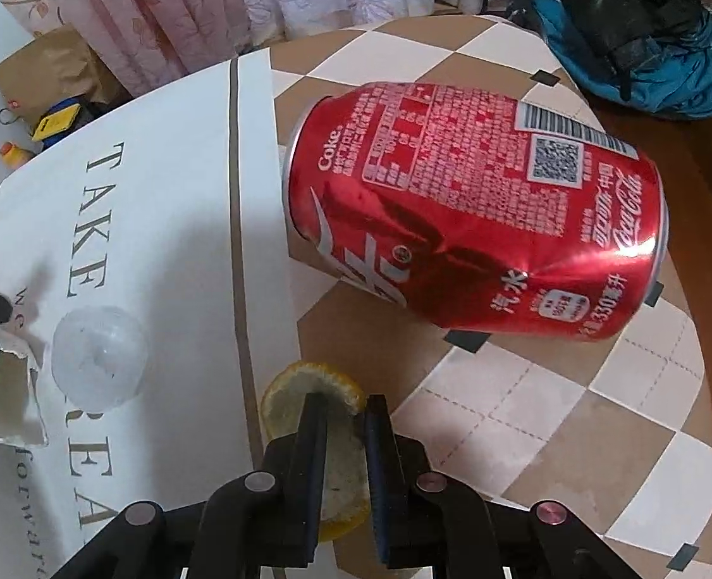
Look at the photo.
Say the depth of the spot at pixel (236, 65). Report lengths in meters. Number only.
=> 0.19
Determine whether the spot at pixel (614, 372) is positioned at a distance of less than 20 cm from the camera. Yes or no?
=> yes
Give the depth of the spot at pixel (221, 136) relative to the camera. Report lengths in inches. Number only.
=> 7
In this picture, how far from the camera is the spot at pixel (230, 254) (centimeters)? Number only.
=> 15
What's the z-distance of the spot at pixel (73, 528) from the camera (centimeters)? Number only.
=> 12
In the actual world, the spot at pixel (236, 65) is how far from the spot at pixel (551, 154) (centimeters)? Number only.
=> 19
